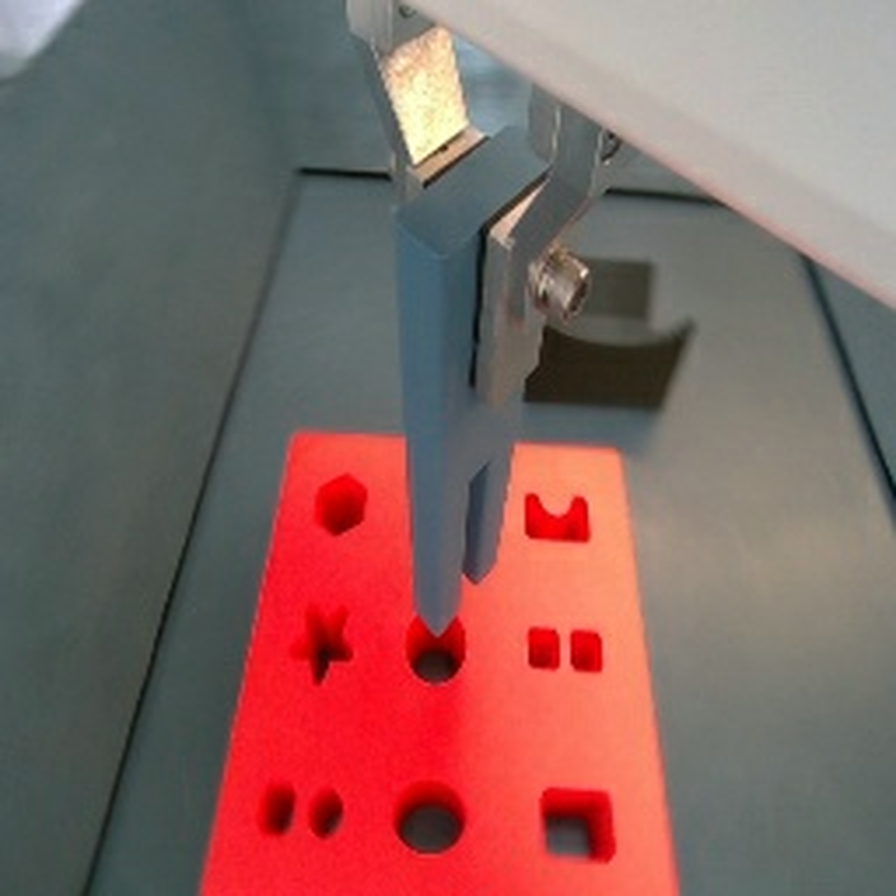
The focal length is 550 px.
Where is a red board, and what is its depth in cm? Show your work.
Position in the image: (540, 740)
Opposite edges: (246, 665), (645, 665)
Apparent size = 645 - 246 = 399 px
Physical size ≈ 22.9 cm
Distance = focal length * physical size / apparent size = 550 * 22.9 / 399 = 31.6 cm
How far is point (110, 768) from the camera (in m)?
0.325
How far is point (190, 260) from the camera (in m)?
0.460
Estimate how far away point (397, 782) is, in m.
0.285
